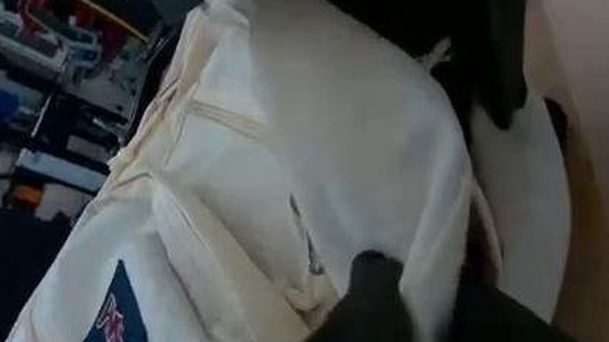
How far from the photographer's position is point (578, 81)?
0.168 m

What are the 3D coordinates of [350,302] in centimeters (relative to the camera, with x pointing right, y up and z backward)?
(0.7, -2.1, -7.7)

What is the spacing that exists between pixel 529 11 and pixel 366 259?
15.9 centimetres

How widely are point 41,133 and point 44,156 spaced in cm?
15.4

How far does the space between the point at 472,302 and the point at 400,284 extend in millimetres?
14

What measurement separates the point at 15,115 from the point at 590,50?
3828mm

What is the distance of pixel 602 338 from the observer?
0.128 meters

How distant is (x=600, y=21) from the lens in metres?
0.170

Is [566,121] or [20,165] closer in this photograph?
[566,121]

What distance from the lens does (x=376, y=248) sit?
0.344 ft

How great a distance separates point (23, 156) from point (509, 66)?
3.901 m

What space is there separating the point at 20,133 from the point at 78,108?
0.450 meters

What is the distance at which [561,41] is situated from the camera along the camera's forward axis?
0.182 metres

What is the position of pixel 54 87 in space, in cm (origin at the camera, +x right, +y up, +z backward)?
(-175.4, 58.6, -364.8)

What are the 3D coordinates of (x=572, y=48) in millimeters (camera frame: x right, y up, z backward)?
(102, 47, -176)

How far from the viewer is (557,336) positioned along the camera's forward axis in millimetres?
61

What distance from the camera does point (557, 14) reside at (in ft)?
0.617

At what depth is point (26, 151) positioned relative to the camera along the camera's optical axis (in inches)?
136.58

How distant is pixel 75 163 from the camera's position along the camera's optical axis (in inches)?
142.41

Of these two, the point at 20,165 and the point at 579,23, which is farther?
the point at 20,165
